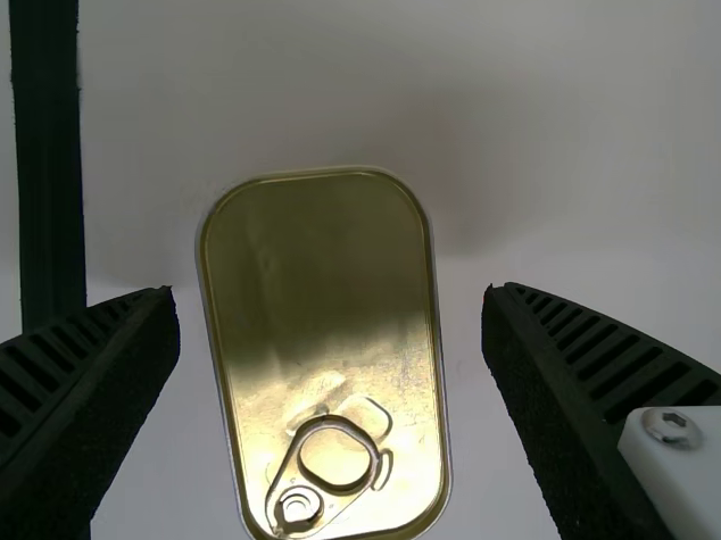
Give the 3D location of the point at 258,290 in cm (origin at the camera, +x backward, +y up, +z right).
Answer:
(-10.7, -0.5, -2.4)

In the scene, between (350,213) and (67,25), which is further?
(67,25)

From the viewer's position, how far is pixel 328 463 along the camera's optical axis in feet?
0.379

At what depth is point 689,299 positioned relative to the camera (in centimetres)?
17.4

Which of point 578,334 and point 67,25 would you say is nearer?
point 578,334

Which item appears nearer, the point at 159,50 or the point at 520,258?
the point at 159,50

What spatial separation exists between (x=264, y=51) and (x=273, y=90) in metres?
0.012

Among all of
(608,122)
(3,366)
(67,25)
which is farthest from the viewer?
(608,122)

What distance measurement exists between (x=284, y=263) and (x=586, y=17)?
139 millimetres

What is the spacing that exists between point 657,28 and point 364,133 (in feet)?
0.372

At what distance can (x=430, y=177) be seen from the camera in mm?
155

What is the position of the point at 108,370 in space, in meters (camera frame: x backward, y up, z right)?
(-0.082, -0.019, -0.047)

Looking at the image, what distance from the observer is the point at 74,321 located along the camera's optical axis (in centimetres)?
9.4

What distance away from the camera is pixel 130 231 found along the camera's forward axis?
14.5 cm

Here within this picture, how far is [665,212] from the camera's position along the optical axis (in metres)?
0.168

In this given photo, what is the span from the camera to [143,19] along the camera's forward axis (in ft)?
0.452

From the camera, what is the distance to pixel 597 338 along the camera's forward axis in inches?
3.45

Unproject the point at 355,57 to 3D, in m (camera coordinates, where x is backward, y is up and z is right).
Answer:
(-0.147, 0.070, -0.002)

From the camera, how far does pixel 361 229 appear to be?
0.107 meters

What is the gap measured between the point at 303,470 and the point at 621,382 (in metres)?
0.078

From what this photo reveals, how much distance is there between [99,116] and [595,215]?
0.174 metres

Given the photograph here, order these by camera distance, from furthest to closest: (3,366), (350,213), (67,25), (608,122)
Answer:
(608,122) > (67,25) > (350,213) > (3,366)

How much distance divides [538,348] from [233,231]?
0.071 metres
